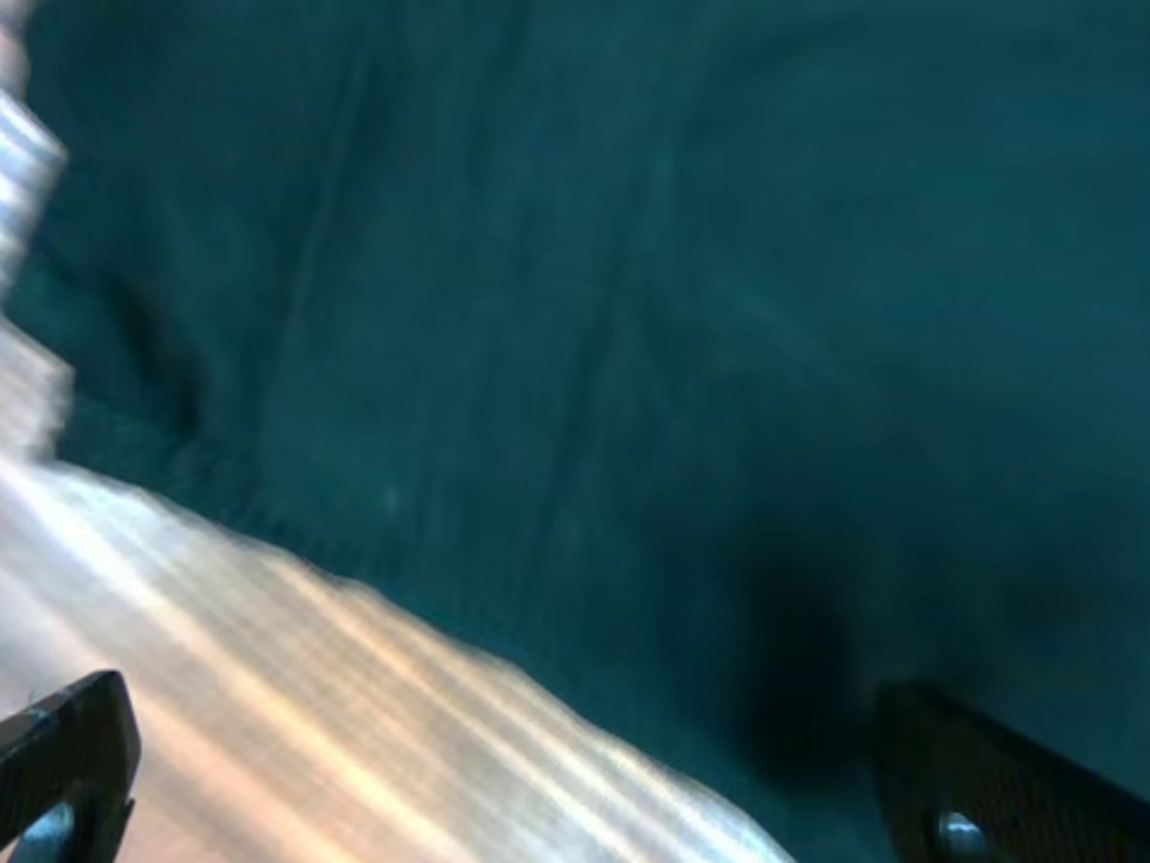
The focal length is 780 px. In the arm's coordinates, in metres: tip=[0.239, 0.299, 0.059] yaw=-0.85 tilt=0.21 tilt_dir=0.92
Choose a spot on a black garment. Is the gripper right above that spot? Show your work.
Black garment: pixel (703, 324)
Where the gripper would land: (531, 530)
Offset right in the image ≈ 0.031 m
Offset up in the image ≈ 0.042 m
Image right, in the arm's axes = (cos(yaw), sin(yaw)) = (cos(-0.85), sin(-0.85)) = (0.660, -0.751)
Image up, in the arm's axes = (-sin(yaw), cos(yaw)) = (0.751, 0.660)
Move = offset right × image right + offset up × image up = 0.031 × (0.660, -0.751) + 0.042 × (0.751, 0.660) = (0.052, 0.004) m
New position = tip + move = (0.239, 0.299) + (0.052, 0.004) = (0.291, 0.303) m
Distance to move = √(0.052² + 0.004²) = 0.052 m
Lined up (within 0.02 m)? 0.052 ≥ 0.02, so no
